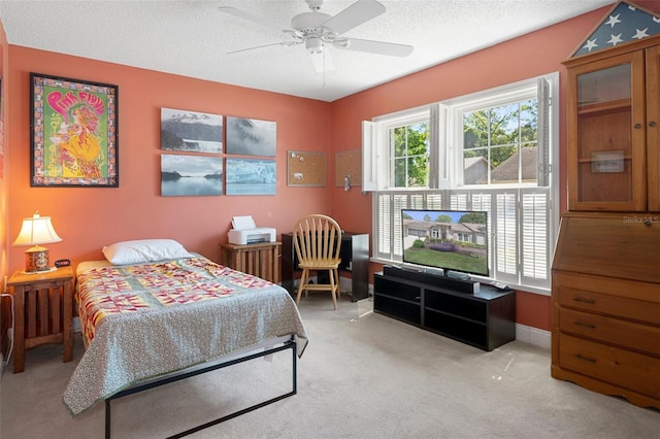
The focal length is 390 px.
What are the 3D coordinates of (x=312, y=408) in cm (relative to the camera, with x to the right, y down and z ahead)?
(-10, 108, 221)

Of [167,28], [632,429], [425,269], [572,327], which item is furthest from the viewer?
[425,269]

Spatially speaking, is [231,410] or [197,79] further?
[197,79]

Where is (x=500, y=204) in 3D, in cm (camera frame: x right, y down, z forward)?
(148, -13, 338)

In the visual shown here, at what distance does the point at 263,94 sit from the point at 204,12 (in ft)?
6.57

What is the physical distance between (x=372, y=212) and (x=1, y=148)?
3.50 metres

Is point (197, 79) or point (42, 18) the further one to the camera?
point (197, 79)

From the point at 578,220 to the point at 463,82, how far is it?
1733 mm

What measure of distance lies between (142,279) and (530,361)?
2.87 m

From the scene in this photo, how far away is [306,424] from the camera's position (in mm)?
2059

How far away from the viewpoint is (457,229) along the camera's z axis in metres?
3.41

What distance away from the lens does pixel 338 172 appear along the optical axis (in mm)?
5188

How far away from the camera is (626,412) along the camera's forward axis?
7.02 feet

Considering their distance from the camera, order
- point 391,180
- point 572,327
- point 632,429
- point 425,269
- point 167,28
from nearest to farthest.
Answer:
1. point 632,429
2. point 572,327
3. point 167,28
4. point 425,269
5. point 391,180

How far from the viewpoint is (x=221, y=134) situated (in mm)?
4395

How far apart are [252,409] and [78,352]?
70.4 inches

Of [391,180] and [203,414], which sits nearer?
[203,414]

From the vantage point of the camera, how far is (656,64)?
224 centimetres

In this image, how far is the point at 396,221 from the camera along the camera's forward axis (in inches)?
175

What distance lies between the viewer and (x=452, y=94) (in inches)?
148

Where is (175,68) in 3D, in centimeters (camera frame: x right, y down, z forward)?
(-155, -152, 391)

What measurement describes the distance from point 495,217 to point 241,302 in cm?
234

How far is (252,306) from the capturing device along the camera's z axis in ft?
7.40
